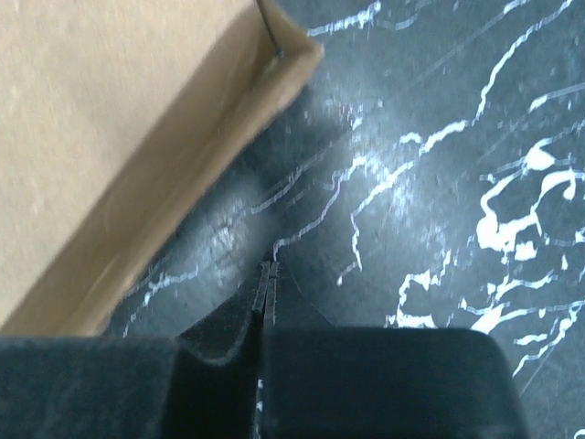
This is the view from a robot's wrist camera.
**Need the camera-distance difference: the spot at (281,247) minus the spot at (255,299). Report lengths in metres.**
approximately 0.050 m

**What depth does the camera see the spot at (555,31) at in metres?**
approximately 0.134 m

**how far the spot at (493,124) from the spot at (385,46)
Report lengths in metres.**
approximately 0.047 m

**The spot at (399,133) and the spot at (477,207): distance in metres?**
approximately 0.040 m

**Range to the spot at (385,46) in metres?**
approximately 0.137 m

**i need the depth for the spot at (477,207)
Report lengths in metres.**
approximately 0.145 m

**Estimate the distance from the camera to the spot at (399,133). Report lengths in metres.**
approximately 0.142 m

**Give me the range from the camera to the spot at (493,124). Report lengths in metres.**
approximately 0.140 m

